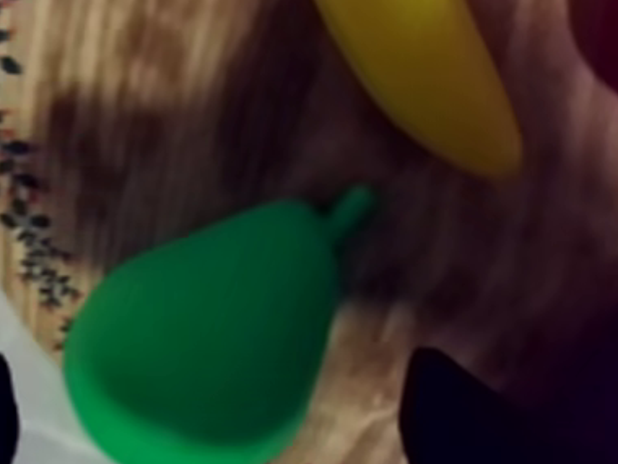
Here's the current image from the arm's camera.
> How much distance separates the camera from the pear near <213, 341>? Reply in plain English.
Around 137 mm.
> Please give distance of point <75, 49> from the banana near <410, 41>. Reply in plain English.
My estimate is 99 mm.
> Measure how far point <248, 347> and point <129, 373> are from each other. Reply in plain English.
27 mm
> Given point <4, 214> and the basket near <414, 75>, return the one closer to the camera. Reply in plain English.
I don't see the basket anywhere in the frame.
